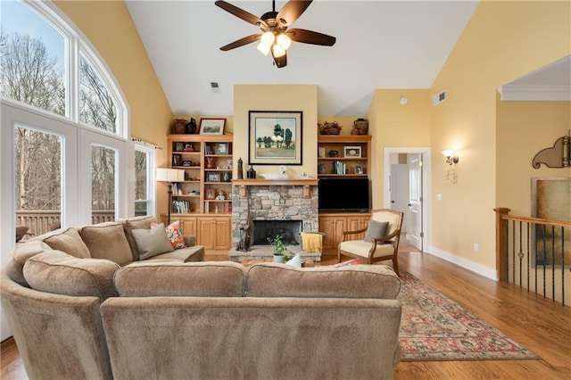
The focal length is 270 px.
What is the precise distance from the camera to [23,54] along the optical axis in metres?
2.80

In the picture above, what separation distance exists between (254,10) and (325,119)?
2.79 meters

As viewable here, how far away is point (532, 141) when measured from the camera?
13.1 feet

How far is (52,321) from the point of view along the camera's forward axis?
4.29 feet

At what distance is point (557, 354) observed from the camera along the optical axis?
2.21m

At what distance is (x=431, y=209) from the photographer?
5578 millimetres

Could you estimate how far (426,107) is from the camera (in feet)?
18.6

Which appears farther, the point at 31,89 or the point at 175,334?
the point at 31,89

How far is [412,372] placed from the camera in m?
2.00

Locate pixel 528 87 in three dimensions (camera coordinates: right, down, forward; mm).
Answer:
(3532, -1484, 3896)

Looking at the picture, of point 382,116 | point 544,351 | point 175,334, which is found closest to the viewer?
point 175,334

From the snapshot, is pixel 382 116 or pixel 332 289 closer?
pixel 332 289

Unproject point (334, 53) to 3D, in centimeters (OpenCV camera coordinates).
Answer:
(92, -257, 506)

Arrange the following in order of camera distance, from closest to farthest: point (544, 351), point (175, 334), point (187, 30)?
1. point (175, 334)
2. point (544, 351)
3. point (187, 30)

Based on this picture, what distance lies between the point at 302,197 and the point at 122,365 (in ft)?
14.7

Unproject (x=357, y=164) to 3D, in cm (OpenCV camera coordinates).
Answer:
(170, -60, 636)

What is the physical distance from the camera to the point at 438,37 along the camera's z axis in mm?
4801

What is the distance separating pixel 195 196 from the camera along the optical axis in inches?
245

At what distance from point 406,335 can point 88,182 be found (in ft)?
13.7

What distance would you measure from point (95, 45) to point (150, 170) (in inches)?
95.9

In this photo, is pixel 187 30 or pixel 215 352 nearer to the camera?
pixel 215 352

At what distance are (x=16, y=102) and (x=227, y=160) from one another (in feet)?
13.1

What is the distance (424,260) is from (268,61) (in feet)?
15.8
